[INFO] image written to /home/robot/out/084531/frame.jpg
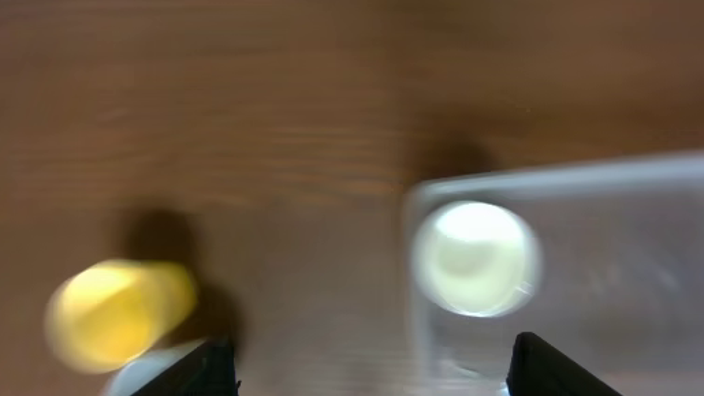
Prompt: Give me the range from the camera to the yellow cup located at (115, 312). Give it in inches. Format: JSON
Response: {"result_in": 14.3}

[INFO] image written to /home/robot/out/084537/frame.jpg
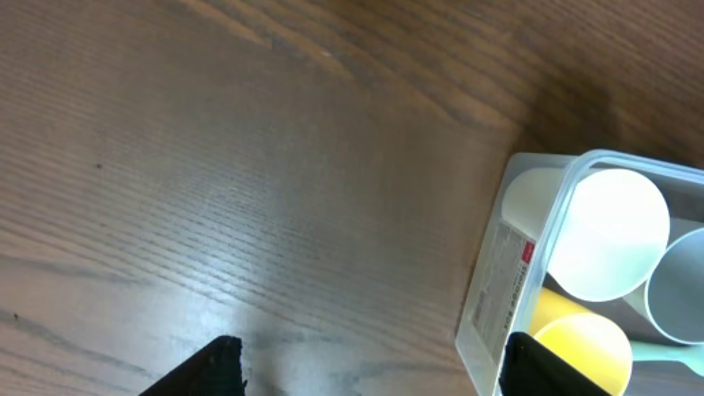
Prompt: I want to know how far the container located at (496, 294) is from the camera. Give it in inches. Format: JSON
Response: {"result_in": 11.2}

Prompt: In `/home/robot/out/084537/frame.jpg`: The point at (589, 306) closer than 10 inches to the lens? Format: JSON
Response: {"result": false}

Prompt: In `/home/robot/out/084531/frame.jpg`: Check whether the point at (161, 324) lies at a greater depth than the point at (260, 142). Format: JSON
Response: {"result": false}

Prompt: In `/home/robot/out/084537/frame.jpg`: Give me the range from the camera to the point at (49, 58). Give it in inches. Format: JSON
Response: {"result_in": 11.0}

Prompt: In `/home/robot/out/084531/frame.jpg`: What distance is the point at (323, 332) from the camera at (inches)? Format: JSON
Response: {"result_in": 15.8}

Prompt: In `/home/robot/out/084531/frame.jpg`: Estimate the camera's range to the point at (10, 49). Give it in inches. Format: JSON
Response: {"result_in": 17.4}

